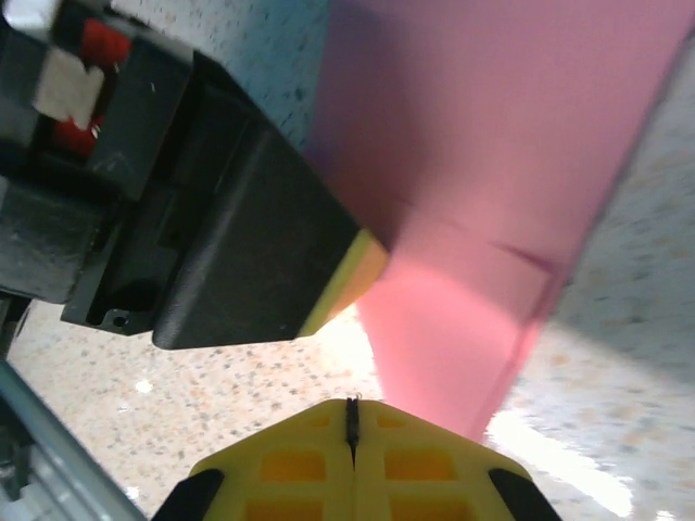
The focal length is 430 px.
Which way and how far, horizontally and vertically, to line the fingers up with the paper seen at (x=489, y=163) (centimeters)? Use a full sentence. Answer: The end effector points straight at the paper after shifting 3.9 cm to the right and 4.4 cm up.
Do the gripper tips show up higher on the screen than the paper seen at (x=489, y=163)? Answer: No.
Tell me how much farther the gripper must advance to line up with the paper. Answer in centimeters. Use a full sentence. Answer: Depth-wise, along the approach, the paper lies in front of the fingers by 5.6 cm.
